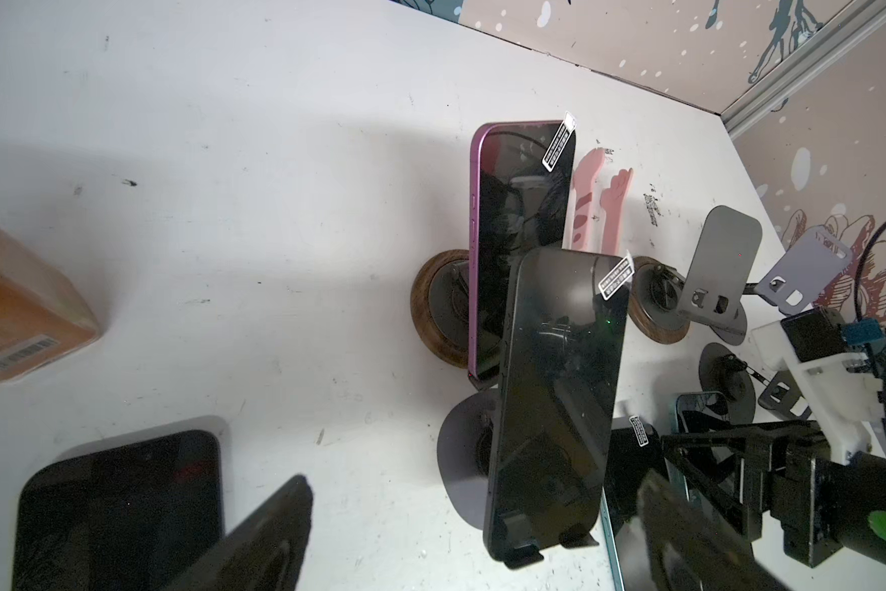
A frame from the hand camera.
**Question:** Compute the distance between the fingertips and the white sticker at <567, 127>. Use centimeters. Format: JSON
**Answer:** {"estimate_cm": 17.4}

**Question:** how far till the fingertips are even with the stand at <440, 288>
Use centimeters. Format: JSON
**Answer:** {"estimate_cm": 17.4}

**Question:** How far ahead of the fingertips is the dark phone at <121, 513>, measured along the gripper's pointing direction in centimeters? Format: JSON
**Answer:** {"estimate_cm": 3.9}

**Question:** From what the wrist cam shows, up or down to be dead-on the dark phone at <121, 513>? Format: JSON
**Answer:** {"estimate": "down"}

**Question:** How much lateral travel brings the tool tip in line with the dark phone at <121, 513> in centimeters? Format: JSON Use signs: + is right.
**Answer:** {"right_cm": -16.3}

**Question:** How much lateral travel brings the tool tip in line with the stand at <440, 288> in centimeters? Format: JSON Count right as positive.
**Answer:** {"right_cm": -2.2}

